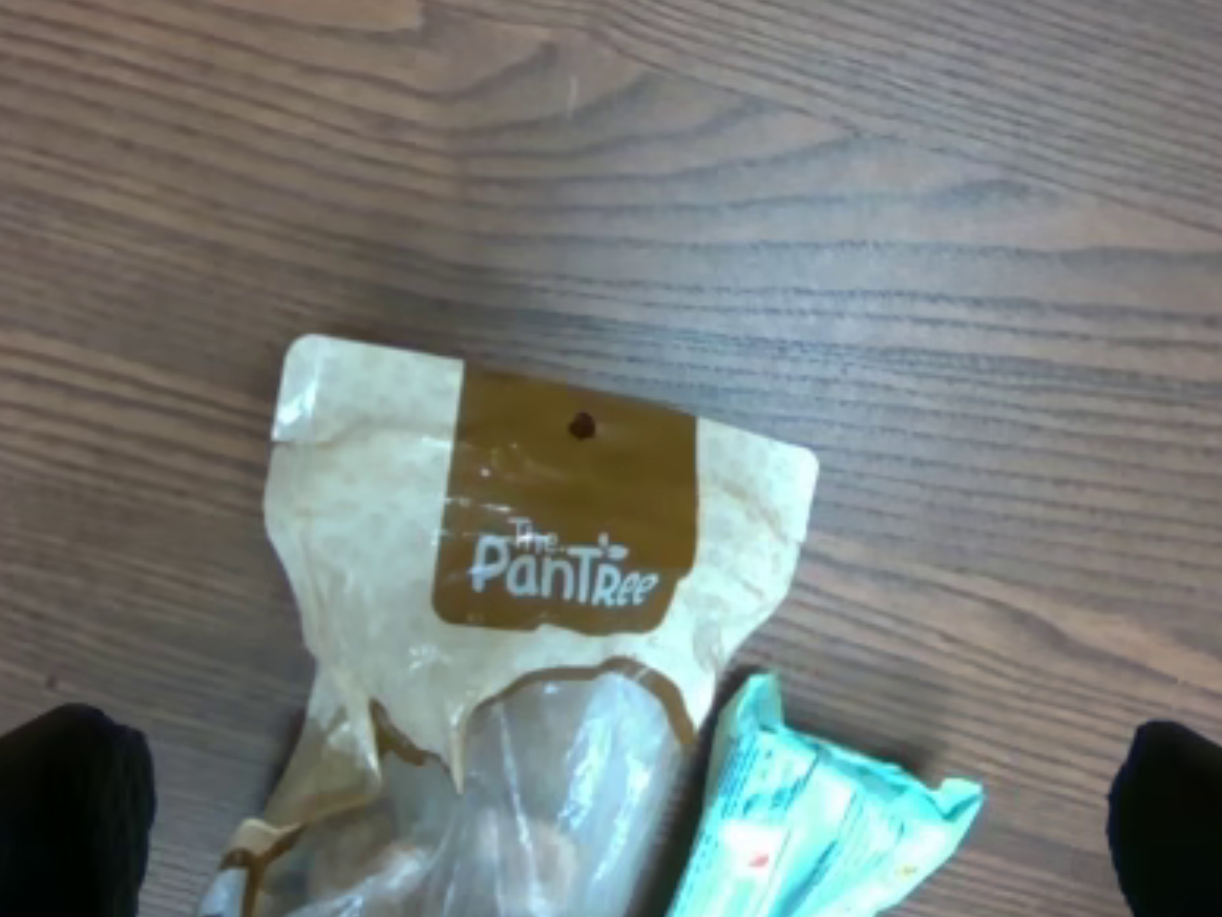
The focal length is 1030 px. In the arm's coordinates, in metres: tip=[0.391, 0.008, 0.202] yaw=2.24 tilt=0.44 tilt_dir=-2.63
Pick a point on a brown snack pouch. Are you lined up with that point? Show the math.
Brown snack pouch: at (536, 534)
Where the gripper would land: (568, 529)
Gap right in the picture ≈ -0.008 m
Gap up in the picture ≈ -0.002 m
Picture right, in the arm's axes = (cos(yaw), sin(yaw)) = (cos(2.24), sin(2.24)) = (-0.620, 0.784)
Picture up, in the arm's axes = (-sin(yaw), cos(yaw)) = (-0.784, -0.620)
Move = gap right × picture right + gap up × picture up = -0.008 × (-0.620, 0.784) + (-0.002) × (-0.784, -0.620) = (0.007, -0.005) m
Target = tip + move = (0.391, 0.008) + (0.007, -0.005) = (0.398, 0.003) m
Distance to move = √(0.007² + (-0.005)²) = 0.009 m
Lined up (within 0.02 m)? 0.009 < 0.02, so yes
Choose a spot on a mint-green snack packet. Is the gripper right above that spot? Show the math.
Mint-green snack packet: at (829, 830)
Where the gripper would land: (568, 529)
Gap right in the picture ≈ 0.071 m
Gap up in the picture ≈ -0.083 m
Picture right, in the arm's axes = (cos(yaw), sin(yaw)) = (cos(2.24), sin(2.24)) = (-0.620, 0.784)
Picture up, in the arm's axes = (-sin(yaw), cos(yaw)) = (-0.784, -0.620)
Move = gap right × picture right + gap up × picture up = 0.071 × (-0.620, 0.784) + (-0.083) × (-0.784, -0.620) = (0.021, 0.107) m
Target = tip + move = (0.391, 0.008) + (0.021, 0.107) = (0.412, 0.115) m
Distance to move = √(0.021² + 0.107²) = 0.109 m
Lined up (within 0.02 m)? 0.109 ≥ 0.02, so no
